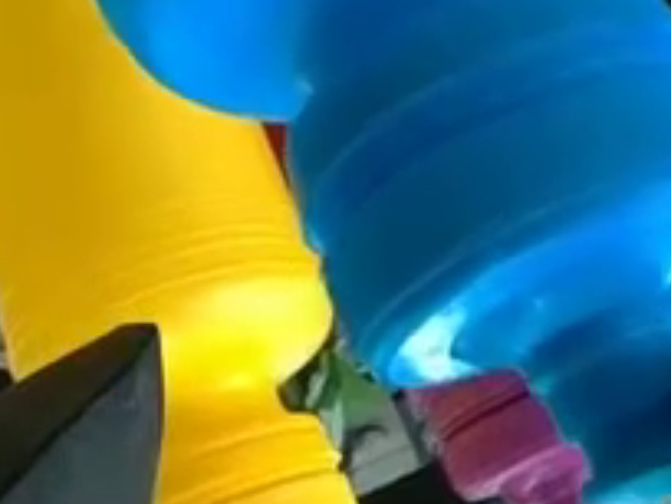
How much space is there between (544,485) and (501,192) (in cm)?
16.8

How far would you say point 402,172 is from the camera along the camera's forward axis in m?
0.10

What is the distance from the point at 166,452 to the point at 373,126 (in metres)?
0.13

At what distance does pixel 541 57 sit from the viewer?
9.6 cm

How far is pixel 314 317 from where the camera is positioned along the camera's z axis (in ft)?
0.75

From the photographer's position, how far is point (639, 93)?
9.5 centimetres

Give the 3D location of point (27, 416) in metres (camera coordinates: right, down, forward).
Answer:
(-0.023, 0.012, 0.083)

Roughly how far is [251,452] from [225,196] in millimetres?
52

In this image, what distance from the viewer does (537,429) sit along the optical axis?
23.6cm

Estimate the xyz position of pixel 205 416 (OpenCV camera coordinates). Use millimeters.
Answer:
(-26, 32, 217)

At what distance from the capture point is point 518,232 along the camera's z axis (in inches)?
3.60

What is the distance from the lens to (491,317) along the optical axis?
99 mm

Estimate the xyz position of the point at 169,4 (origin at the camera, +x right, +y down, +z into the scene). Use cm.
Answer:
(-1.7, -2.6, 11.1)

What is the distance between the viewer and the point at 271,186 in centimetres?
23.5

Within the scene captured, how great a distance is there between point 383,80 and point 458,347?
0.03 m

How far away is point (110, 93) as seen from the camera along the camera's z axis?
227 mm

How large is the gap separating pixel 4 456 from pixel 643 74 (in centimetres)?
6.3
